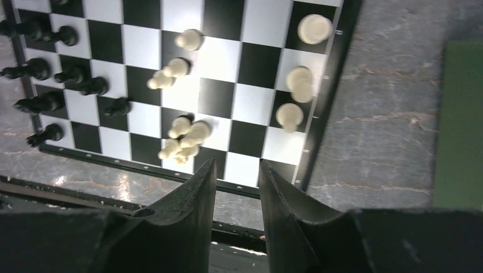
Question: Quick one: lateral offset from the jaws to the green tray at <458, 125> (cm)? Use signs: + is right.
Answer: 15.8

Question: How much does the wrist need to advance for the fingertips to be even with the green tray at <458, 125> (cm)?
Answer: 3.4

